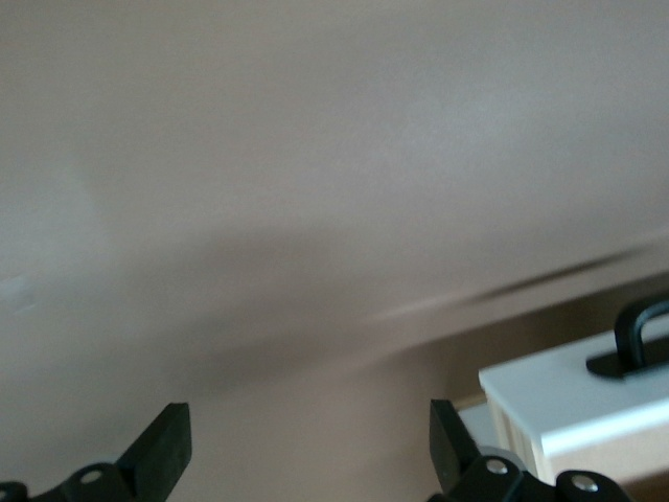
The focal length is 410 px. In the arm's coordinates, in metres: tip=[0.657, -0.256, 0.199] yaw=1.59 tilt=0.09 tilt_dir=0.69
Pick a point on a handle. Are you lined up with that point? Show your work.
Handle: pixel (638, 335)
Where the gripper would land: (313, 288)
Gap right in the image ≈ 0.181 m
Gap up in the image ≈ 0.006 m (measured parallel to the ground, though from here the point appears below the landing spot)
Image right, in the arm's axes = (cos(yaw), sin(yaw)) = (cos(1.59), sin(1.59)) = (-0.019, 1.000)
Image up, in the arm's axes = (-sin(yaw), cos(yaw)) = (-1.000, -0.019)
Move = gap right × image right + gap up × image up = 0.181 × (-0.019, 1.000) + 0.006 × (-1.000, -0.019) = (-0.009, 0.181) m
New position = tip + move = (0.657, -0.256) + (-0.009, 0.181) = (0.648, -0.075) m
Distance to move = √((-0.009)² + 0.181²) = 0.181 m
Lined up (within 0.02 m)? 0.181 ≥ 0.02, so no
